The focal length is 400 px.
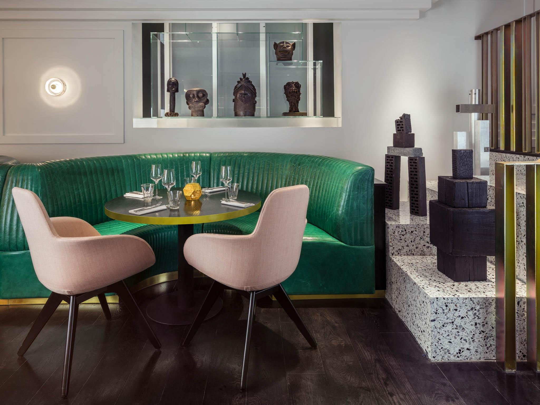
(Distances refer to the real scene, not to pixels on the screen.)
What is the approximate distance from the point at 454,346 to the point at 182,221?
5.15 ft

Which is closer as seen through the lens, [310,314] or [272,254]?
[272,254]

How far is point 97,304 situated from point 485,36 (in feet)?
13.7

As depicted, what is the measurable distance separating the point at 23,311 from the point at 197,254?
4.97 feet

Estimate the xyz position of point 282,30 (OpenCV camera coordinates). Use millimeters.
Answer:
(123, -1717, 3998)

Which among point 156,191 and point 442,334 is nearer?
point 442,334

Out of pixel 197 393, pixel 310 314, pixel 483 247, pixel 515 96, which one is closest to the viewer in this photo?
pixel 197 393

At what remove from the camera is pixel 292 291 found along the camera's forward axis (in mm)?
2842

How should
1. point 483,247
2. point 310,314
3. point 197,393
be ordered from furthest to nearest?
point 310,314 > point 483,247 > point 197,393

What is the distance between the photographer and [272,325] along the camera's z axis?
8.19 feet

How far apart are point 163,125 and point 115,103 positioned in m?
0.49

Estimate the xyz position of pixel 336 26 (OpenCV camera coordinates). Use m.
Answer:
(0.66, -1.74, 3.95)

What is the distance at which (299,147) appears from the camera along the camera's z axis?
403 centimetres

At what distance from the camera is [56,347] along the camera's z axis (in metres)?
2.24

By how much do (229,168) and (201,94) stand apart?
4.82 feet

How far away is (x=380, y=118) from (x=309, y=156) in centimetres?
102

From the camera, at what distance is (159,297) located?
290 centimetres

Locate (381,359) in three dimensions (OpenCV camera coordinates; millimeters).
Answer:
(588, 830, 2111)

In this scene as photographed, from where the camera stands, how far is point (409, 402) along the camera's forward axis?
175cm

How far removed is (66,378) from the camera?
5.94 ft

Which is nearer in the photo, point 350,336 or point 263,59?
point 350,336

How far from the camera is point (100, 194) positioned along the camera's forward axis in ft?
10.9

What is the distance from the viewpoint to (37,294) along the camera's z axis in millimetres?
2773
